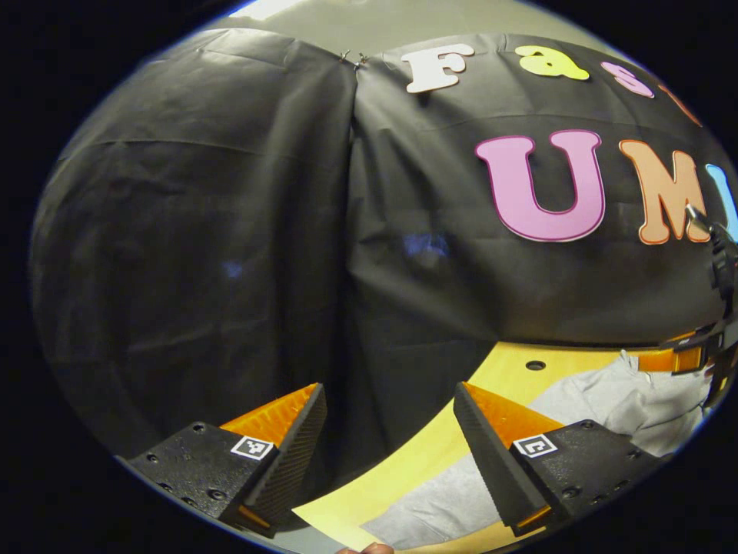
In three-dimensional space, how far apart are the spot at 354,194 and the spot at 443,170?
271 millimeters
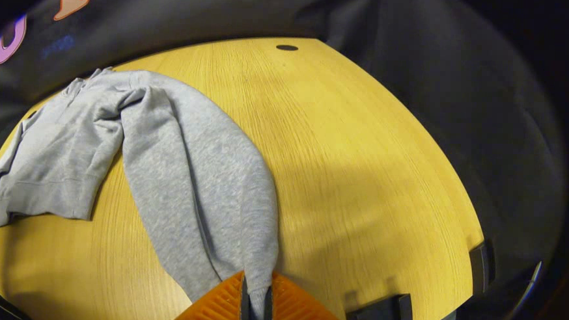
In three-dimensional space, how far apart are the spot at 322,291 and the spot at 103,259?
208 millimeters
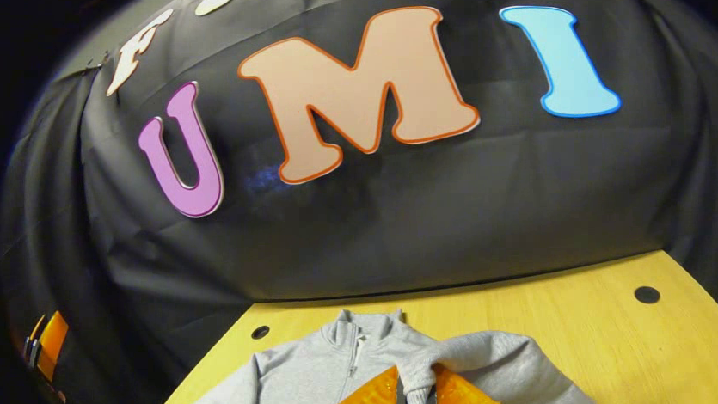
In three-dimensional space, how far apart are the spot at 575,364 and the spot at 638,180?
410 millimeters
